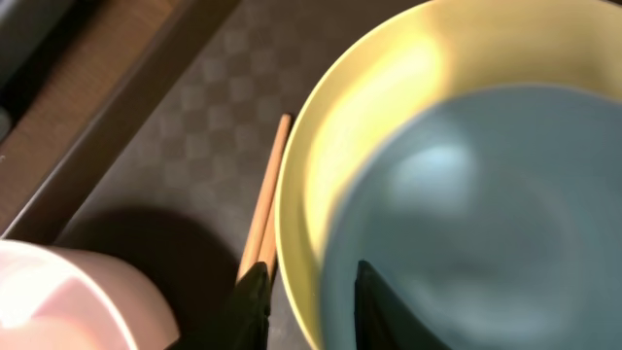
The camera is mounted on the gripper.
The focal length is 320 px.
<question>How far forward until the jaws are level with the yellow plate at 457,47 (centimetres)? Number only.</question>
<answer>6.8</answer>
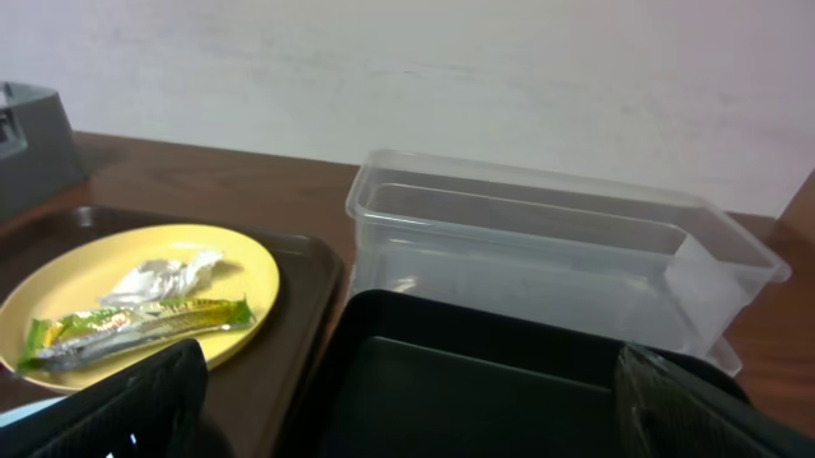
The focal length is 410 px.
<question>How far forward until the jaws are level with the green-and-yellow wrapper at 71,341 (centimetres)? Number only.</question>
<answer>13.3</answer>
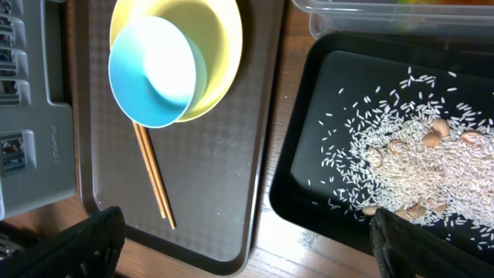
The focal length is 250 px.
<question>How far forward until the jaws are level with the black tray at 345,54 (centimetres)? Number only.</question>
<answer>18.7</answer>
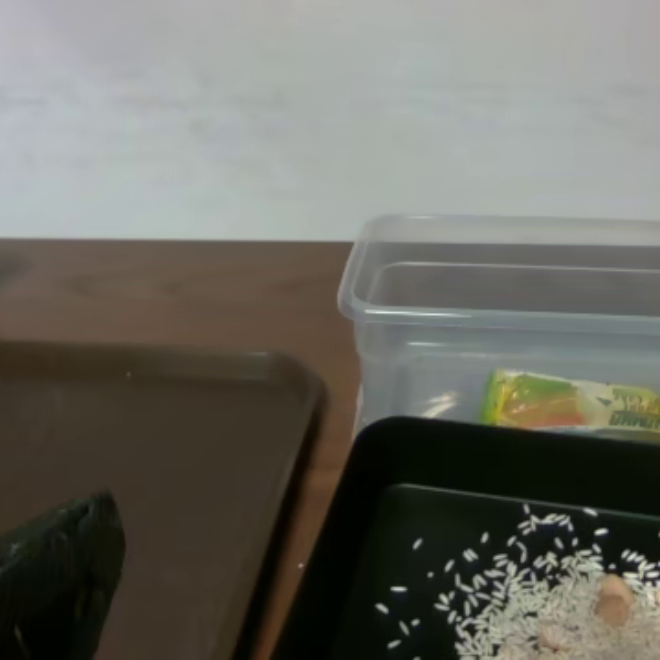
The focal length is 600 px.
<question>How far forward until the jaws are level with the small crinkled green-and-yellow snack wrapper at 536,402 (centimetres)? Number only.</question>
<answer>20.8</answer>
